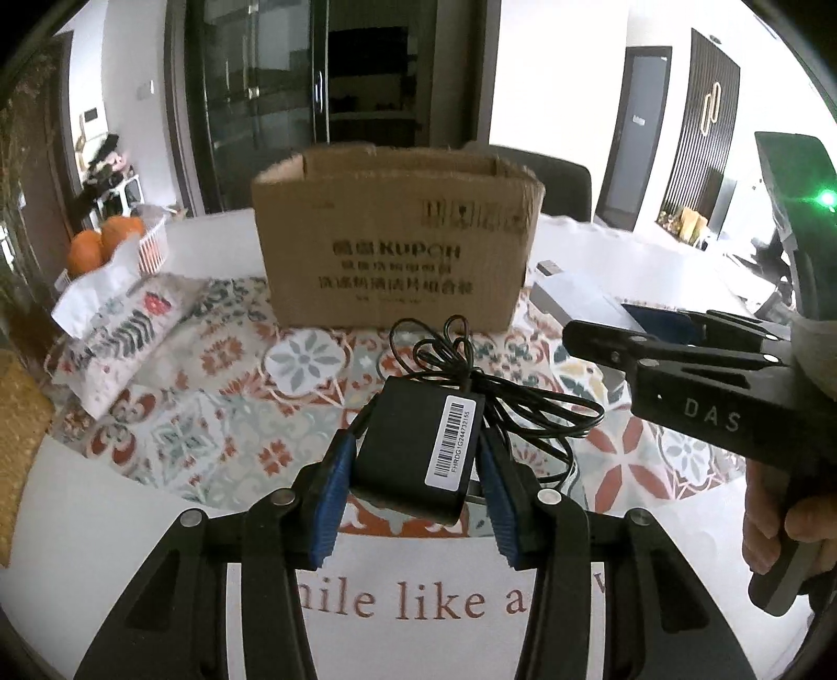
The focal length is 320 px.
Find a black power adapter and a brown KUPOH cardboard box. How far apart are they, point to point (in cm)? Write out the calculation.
Black power adapter: pixel (414, 463), depth ≈ 10.6 cm
Brown KUPOH cardboard box: pixel (370, 237), depth ≈ 23.7 cm
Difference across the image ≈ 13.4 cm
Depth difference = 23.7 − 10.6 = 13.1 cm
Total distance = √(difference across the image² + depth difference²) = √(13.4² + 13.1²) = 18.7 cm
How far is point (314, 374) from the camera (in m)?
0.27
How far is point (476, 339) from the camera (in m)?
0.31
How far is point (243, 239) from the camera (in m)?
0.47
